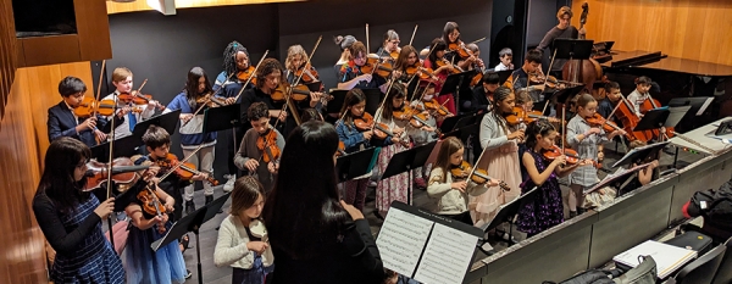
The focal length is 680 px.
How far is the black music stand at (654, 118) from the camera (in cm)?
608.2
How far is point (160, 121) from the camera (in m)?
4.992
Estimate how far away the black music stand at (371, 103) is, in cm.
614.1
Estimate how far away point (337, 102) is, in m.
5.969
